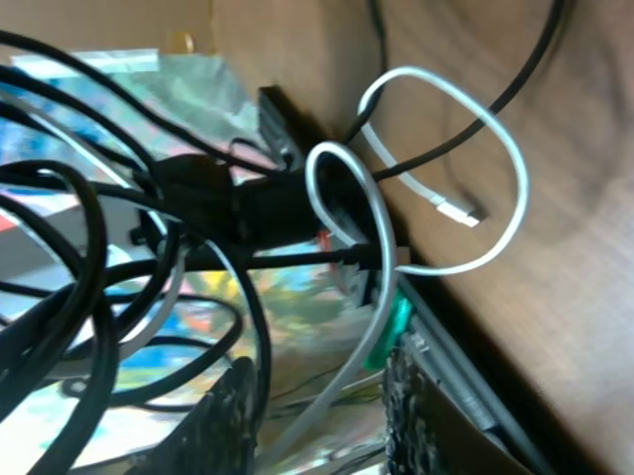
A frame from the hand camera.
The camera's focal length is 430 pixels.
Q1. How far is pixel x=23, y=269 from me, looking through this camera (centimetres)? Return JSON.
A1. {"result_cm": 28.6}

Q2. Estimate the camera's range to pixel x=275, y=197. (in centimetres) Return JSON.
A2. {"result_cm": 34.6}

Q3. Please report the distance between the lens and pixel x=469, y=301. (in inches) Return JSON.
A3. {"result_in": 10.0}

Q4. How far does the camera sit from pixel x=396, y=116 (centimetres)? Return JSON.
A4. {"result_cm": 28.9}

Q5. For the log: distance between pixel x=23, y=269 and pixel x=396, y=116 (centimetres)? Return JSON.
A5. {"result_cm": 27.4}

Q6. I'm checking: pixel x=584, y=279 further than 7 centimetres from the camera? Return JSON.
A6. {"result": true}

